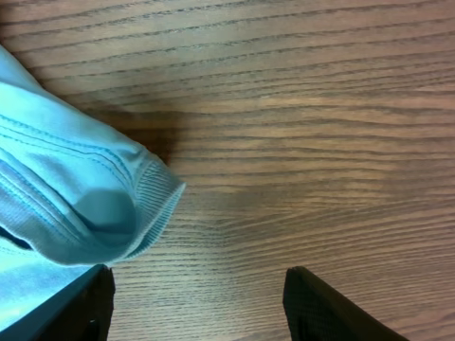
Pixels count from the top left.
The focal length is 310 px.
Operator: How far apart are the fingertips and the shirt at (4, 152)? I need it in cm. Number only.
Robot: 12.2
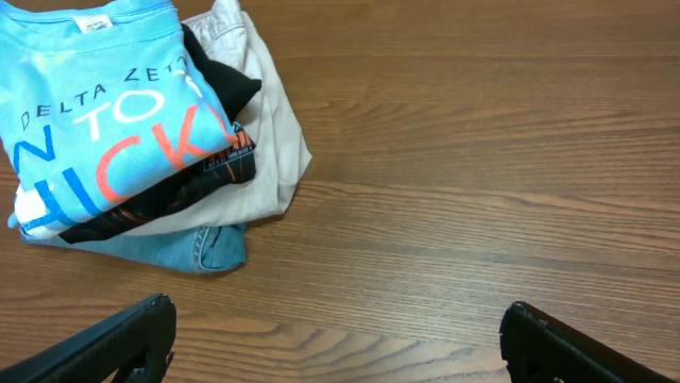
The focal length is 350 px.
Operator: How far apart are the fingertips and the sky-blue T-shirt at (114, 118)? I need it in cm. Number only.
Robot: 25.0
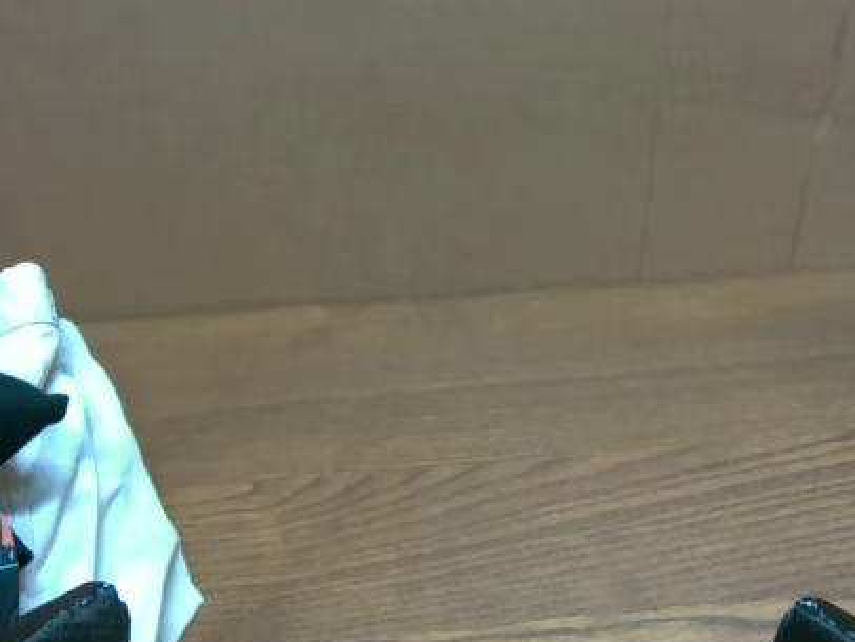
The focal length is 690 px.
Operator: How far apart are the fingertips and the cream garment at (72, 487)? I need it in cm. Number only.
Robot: 27.7
